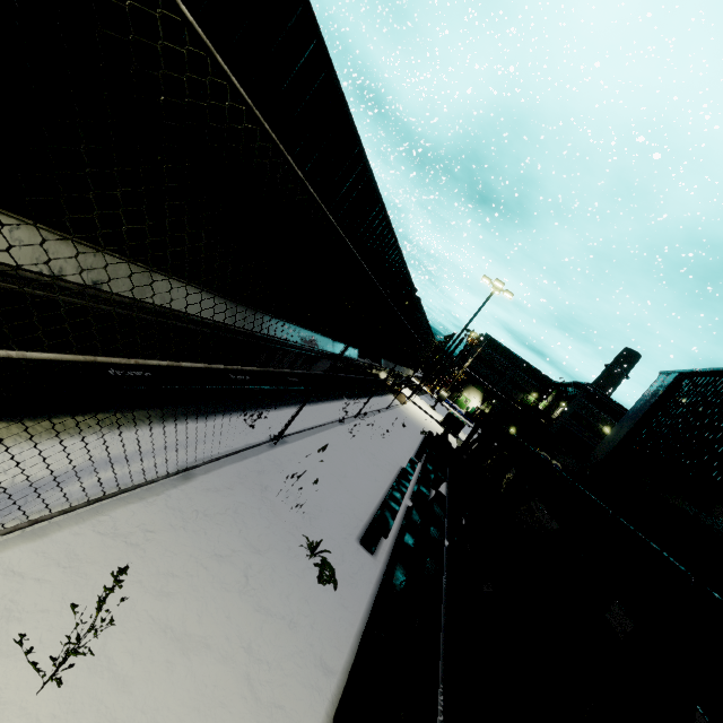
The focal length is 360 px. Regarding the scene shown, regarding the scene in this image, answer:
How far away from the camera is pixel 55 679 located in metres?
1.86

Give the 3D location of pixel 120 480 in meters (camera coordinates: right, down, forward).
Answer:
(-2.18, 1.08, 3.27)

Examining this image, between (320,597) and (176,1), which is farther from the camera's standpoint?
(320,597)

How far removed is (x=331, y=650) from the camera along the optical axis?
10.9ft

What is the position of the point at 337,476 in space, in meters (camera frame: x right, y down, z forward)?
(-0.45, 2.12, 6.69)

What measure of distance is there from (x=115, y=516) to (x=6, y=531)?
794mm

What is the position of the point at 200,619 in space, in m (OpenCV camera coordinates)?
(-1.24, 1.99, 2.79)

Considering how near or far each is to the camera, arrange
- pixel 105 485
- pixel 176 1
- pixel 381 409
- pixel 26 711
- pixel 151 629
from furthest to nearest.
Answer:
pixel 381 409 > pixel 105 485 > pixel 151 629 > pixel 26 711 > pixel 176 1

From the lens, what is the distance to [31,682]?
192 cm

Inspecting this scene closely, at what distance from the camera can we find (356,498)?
6.41 m

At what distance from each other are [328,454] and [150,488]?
4008 millimetres

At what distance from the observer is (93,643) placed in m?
2.23

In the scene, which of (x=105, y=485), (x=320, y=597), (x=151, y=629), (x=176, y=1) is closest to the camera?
(x=176, y=1)

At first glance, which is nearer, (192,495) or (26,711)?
(26,711)

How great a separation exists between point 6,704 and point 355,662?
2569mm

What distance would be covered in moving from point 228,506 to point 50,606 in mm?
1881

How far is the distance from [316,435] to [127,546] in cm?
498

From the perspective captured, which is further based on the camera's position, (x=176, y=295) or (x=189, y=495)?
(x=189, y=495)

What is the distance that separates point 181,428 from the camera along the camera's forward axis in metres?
4.45

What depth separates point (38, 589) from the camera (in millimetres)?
2285

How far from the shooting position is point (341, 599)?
3.99 metres

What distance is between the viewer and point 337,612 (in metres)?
3.76

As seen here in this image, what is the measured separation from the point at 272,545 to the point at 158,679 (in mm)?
1756
